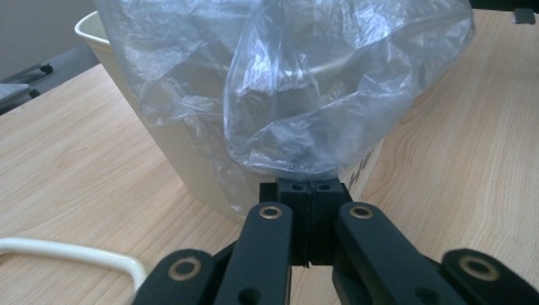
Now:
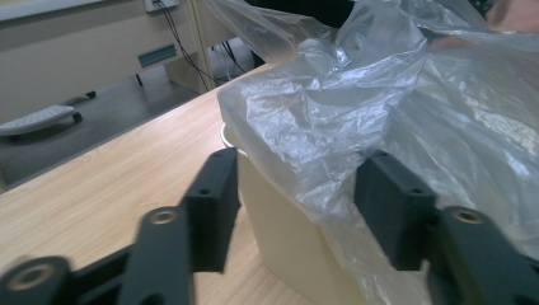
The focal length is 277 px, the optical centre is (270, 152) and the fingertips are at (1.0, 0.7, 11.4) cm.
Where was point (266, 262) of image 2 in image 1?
[190, 187]
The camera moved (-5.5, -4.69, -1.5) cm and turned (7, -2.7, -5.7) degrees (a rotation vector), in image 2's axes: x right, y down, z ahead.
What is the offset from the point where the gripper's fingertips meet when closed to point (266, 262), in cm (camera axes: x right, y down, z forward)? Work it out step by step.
In image 1: (190, 187)
Lens distortion: small
With the camera's turn undone = (190, 187) rotated by (-7, 2.7, 5.7) degrees = (198, 214)
Shift in x = 198 - 266 = -68 px
Pixels from centre = 198 - 270 = -72 px
Depth = (focal length × move right - pixels from centre × move ahead) / shift = (277 × (-5.5) - (-72) × (-1.5)) / (-68) = (-1523.5 - 108) / (-68) = -1631.5 / (-68) = 24.0 cm
Right of the camera = (x - centre x) × depth / focal length = (266 - 270) × 24.0 / 277 = -0.3 cm
Down from the camera = (y - centre y) × depth / focal length = (262 - 152) × 24.0 / 277 = 9.5 cm
From the fingertips = (right, down, depth) - fingertips = (-0.3, 9.5, 24.0) - (1.0, 0.7, 11.4) = (-1.3, 8.8, 12.6) cm
Would the fingertips close on that exact spot? no
